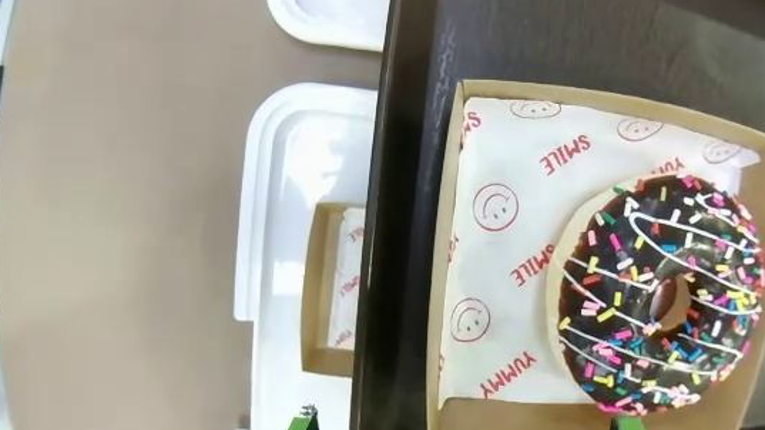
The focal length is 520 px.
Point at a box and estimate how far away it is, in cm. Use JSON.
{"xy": [326, 348], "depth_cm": 40.6}
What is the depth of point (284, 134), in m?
0.353
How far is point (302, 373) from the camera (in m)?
0.410
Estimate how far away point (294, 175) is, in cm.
36.8
